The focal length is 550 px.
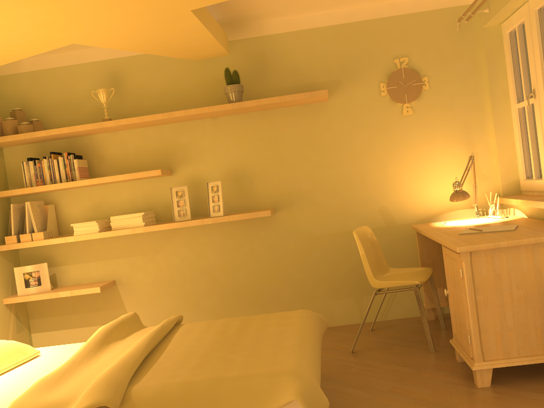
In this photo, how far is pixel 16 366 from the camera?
2887 millimetres

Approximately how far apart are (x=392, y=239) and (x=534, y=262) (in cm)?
155

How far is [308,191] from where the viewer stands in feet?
13.8

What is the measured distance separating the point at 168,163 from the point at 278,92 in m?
1.02

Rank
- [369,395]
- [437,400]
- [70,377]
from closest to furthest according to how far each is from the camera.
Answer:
1. [70,377]
2. [437,400]
3. [369,395]

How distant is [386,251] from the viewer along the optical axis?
4.18m

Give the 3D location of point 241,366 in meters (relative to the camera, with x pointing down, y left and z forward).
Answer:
(0.66, 0.12, 2.23)

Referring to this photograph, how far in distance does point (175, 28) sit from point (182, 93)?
1.01 m

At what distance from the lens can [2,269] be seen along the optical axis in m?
4.20

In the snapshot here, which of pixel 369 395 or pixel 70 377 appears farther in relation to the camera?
pixel 369 395

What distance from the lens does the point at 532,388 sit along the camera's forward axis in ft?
8.56

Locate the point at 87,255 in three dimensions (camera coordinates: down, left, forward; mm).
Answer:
(407, 1470, 4395)

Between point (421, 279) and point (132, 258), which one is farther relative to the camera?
point (132, 258)

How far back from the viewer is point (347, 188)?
4.19 meters

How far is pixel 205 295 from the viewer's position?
4.32 meters

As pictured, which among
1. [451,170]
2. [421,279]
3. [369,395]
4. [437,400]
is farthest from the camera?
[451,170]

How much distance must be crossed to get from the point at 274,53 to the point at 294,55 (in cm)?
16

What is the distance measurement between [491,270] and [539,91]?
1.42 meters

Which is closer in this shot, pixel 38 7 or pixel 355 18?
pixel 38 7

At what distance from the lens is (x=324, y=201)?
4.21 metres

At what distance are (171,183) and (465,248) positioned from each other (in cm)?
243

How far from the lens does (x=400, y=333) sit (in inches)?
150

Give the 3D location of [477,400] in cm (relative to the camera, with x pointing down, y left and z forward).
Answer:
(93, -98, 256)
